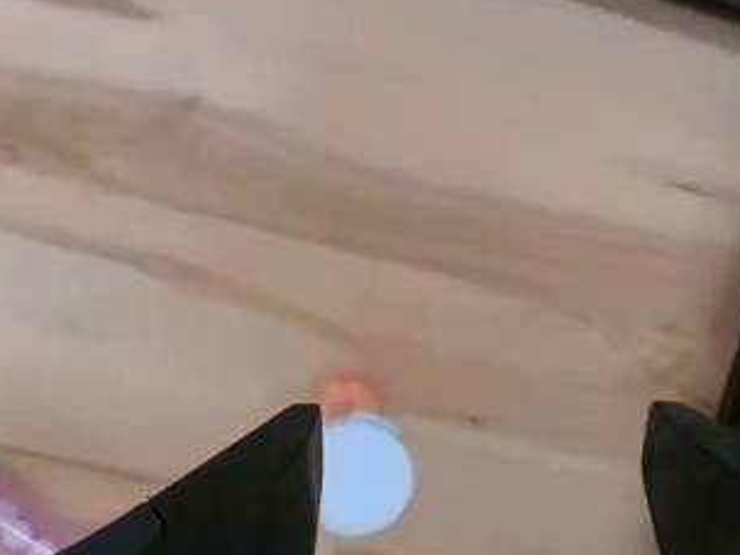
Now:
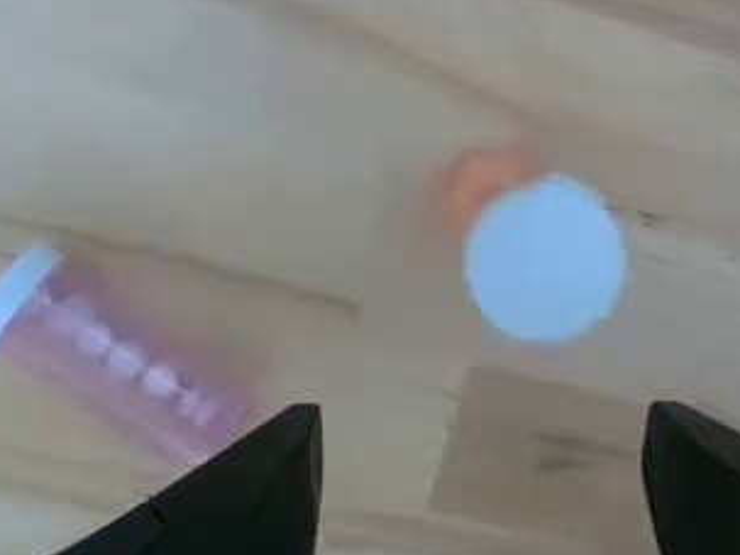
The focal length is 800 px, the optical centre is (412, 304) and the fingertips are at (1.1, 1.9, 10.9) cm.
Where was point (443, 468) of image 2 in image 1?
out of view
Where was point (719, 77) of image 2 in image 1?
[521, 314]
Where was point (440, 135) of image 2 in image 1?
[302, 365]
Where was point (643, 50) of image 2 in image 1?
[460, 296]
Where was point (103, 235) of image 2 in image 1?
[32, 449]
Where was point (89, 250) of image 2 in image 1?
[16, 462]
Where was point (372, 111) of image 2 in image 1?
[249, 347]
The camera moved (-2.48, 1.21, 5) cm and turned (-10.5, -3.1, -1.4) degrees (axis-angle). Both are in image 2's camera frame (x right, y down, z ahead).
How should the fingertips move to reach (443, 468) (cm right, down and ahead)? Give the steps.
In image 1: out of view, so can't triangulate
Estimated depth: about 20.9 cm
Right of the camera = (x - centre x) * depth / focal length = (443 - 412) * 20.9 / 800 = 0.8 cm
Down from the camera = (y - centre y) * depth / focal length = (468 - 304) * 20.9 / 800 = 4.3 cm
Offset = (right, down, depth) - fingertips = (0.8, 4.3, 20.9) - (1.1, 1.9, 10.9) = (-0.3, 2.4, 10.0) cm
Between the fingers? no
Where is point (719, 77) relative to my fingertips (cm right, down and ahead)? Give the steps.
In image 1: (521, 314)
Lens distortion: small
With the camera's turn undone = (521, 314) rotated by (10.5, 3.1, 1.4) degrees = (569, 169)
Disparity in x = 569 - 719 = -150 px
Pixels from centre = 569 - 412 = 157 px
Depth = (focal length * move right - pixels from centre * move ahead) / disparity = (800 * (-2.48) - 157 * 5) / (-150) = (-1984 - 785) / (-150) = -2769 / (-150) = 18.5 cm
Right of the camera = (x - centre x) * depth / focal length = (719 - 412) * 18.5 / 800 = 7.1 cm
Down from the camera = (y - centre y) * depth / focal length = (77 - 304) * 18.5 / 800 = -5.2 cm
Offset = (right, down, depth) - fingertips = (7.1, -5.2, 18.5) - (1.1, 1.9, 10.9) = (6.0, -7.1, 7.6) cm
Between the fingers? no
